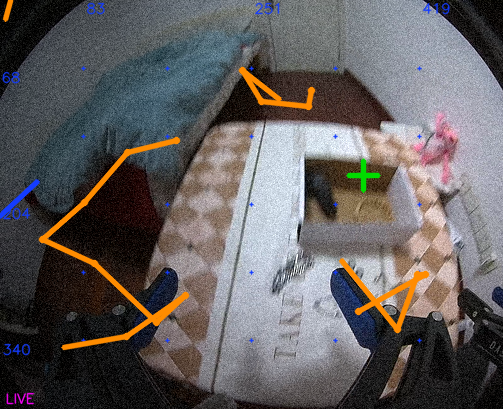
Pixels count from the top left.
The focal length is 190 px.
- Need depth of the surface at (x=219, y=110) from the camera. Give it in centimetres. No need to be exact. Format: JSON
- {"answer_cm": 66}
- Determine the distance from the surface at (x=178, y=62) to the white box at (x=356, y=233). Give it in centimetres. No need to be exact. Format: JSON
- {"answer_cm": 131}
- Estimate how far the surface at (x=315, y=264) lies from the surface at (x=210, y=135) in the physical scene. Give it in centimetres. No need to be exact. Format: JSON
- {"answer_cm": 41}
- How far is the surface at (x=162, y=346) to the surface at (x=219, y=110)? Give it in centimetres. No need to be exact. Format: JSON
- {"answer_cm": 75}
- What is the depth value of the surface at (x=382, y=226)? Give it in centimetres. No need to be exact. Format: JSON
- {"answer_cm": 20}
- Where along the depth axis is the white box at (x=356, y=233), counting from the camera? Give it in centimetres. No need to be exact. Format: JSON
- {"answer_cm": 23}
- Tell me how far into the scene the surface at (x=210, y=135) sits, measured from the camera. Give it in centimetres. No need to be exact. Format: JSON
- {"answer_cm": 48}
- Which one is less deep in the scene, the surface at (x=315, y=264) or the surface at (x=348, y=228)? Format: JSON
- {"answer": "surface at (x=348, y=228)"}
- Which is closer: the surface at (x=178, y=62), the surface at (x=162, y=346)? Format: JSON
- {"answer": "surface at (x=162, y=346)"}
